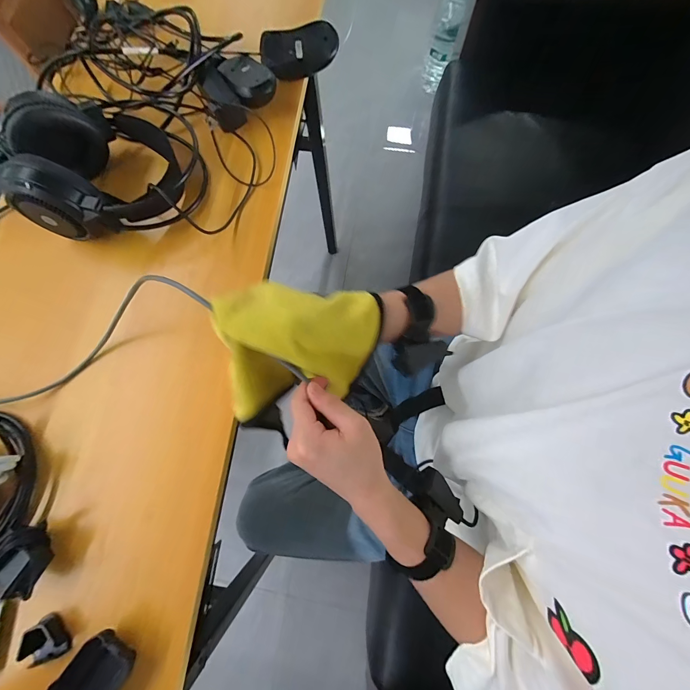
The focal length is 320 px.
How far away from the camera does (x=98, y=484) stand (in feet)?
1.264

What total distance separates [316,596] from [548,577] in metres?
0.922

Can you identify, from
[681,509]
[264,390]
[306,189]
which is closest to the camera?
[681,509]

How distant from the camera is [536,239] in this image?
0.332m

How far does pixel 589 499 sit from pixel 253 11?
95.4 centimetres

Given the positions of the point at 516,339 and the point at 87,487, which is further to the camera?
the point at 87,487

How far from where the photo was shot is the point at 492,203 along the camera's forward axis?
1056mm

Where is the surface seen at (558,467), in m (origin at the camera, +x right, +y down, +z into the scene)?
(0.154, 0.089, 0.228)

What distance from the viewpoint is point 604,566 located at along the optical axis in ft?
0.605

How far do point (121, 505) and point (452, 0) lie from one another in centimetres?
176.7

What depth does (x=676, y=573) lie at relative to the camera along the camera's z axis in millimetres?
153

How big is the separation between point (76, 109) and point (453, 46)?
1458mm

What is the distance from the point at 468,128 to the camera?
0.890m

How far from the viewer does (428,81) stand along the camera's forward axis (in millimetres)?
1404

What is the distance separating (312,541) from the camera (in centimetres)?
52.8

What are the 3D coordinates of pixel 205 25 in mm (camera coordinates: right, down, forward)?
(-296, -678, 691)

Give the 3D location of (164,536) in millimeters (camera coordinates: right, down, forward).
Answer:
(-217, 231, 375)

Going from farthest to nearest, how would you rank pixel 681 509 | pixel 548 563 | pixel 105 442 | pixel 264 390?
pixel 105 442
pixel 264 390
pixel 548 563
pixel 681 509

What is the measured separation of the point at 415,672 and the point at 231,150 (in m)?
0.844

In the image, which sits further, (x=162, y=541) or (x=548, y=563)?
(x=162, y=541)

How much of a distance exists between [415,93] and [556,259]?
1576mm

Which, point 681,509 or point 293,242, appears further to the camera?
point 293,242

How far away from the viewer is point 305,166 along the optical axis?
97.1 centimetres
